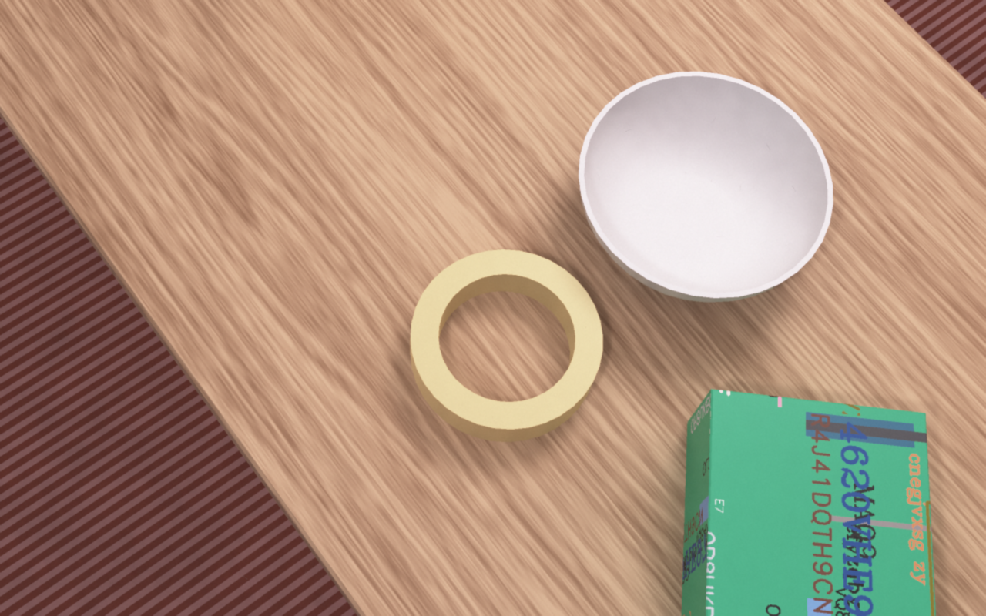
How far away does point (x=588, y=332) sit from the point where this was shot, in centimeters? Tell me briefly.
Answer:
66.8 cm, roughly.
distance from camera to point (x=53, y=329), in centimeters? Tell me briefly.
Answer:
The depth is 130.8 cm.
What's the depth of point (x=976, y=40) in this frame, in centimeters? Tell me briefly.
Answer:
Close to 154.3 cm.
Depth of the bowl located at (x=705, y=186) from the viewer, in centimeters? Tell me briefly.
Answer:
About 73.2 cm.
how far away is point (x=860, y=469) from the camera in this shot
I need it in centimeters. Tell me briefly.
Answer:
It's roughly 61.1 cm from the lens.
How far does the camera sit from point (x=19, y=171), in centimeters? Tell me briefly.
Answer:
Close to 137.9 cm.
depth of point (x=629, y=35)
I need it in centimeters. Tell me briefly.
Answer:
Looks like 77.7 cm.
